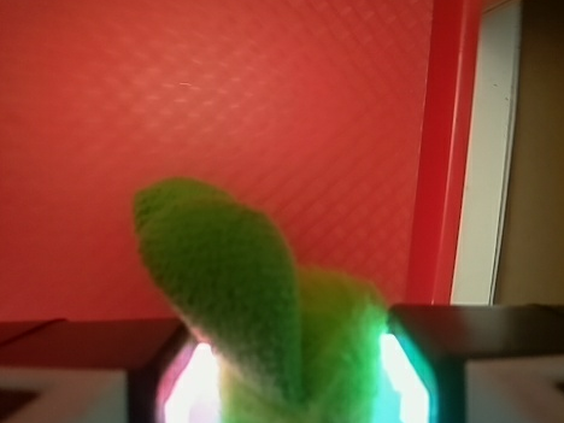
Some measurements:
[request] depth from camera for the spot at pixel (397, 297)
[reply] 20.6 cm
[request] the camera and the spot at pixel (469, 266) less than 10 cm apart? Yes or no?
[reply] no
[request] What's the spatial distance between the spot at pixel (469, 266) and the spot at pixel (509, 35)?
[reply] 12.5 cm
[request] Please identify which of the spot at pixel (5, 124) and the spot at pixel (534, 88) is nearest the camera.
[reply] the spot at pixel (5, 124)
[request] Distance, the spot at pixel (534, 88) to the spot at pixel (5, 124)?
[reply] 25.1 cm
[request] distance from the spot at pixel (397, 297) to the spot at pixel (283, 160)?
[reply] 9.2 cm
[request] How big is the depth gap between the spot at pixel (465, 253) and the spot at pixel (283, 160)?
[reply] 3.1 cm
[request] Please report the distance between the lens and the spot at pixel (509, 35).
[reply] 20.0 cm
